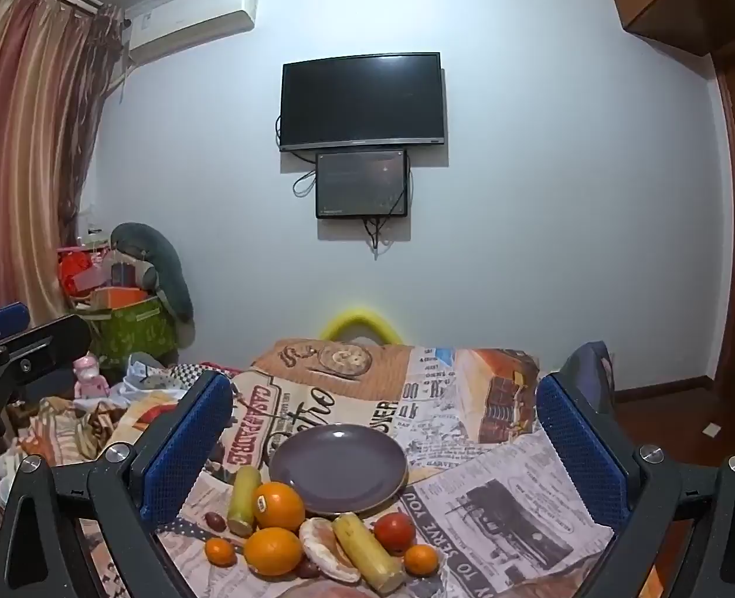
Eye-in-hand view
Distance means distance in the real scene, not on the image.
The straight-line distance between point [451, 11] and point [279, 10] is 0.88 meters.
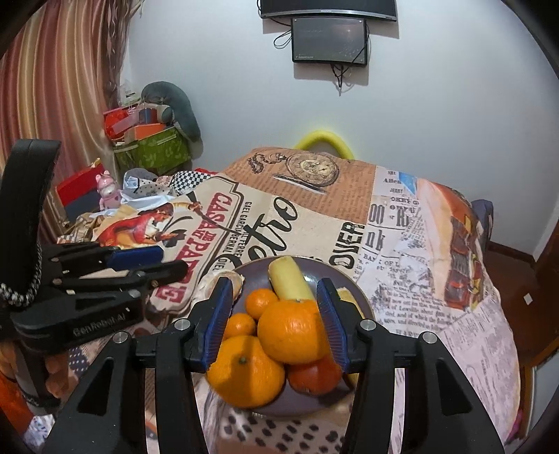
The straight-line distance between point [244, 376] and point [344, 271] is 0.20 meters.
